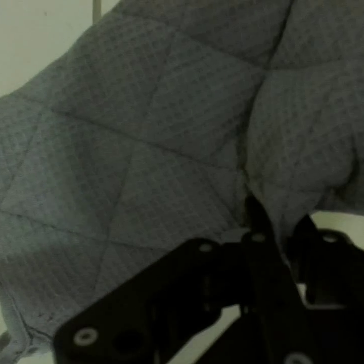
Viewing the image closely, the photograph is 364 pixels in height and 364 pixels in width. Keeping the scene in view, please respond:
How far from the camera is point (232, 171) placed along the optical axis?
0.16 meters

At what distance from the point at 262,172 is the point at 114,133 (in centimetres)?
6.6

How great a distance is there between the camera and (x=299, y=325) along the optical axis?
3.03 inches

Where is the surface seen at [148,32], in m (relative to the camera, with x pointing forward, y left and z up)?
(0.148, 0.013, 0.059)

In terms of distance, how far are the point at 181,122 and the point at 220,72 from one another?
26mm

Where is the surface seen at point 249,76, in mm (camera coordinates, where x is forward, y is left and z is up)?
(149, -28, 43)

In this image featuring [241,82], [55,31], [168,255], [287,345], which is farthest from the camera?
[55,31]

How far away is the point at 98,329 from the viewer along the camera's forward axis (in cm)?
8.7

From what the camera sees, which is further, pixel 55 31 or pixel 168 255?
pixel 55 31

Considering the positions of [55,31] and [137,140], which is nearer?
[137,140]

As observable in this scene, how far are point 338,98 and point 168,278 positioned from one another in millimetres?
79

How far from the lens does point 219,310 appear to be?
12.5cm

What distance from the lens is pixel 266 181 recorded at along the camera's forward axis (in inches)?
5.44

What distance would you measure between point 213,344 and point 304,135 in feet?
0.24

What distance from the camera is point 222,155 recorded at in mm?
159

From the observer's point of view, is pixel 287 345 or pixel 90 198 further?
pixel 90 198

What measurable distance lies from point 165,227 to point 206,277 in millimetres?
54

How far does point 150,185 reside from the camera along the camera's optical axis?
0.538 ft

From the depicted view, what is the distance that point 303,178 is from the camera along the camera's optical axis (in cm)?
12.7

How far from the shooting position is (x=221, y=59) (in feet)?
0.49

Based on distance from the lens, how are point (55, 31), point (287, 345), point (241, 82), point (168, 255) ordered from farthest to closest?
1. point (55, 31)
2. point (241, 82)
3. point (168, 255)
4. point (287, 345)

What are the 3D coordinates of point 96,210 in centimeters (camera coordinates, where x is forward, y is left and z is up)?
(17.1, 3.8, -1.3)

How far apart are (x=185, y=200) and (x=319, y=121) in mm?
66
